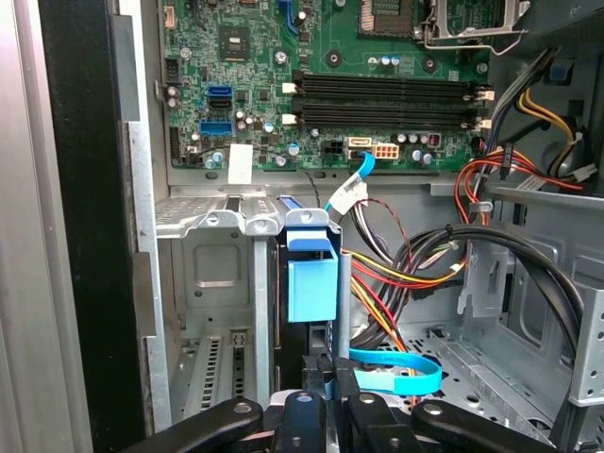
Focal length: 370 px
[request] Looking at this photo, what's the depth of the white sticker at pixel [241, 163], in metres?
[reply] 0.22m
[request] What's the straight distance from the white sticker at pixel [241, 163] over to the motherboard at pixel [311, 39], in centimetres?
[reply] 12cm
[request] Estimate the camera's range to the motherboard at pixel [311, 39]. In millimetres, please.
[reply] 268mm
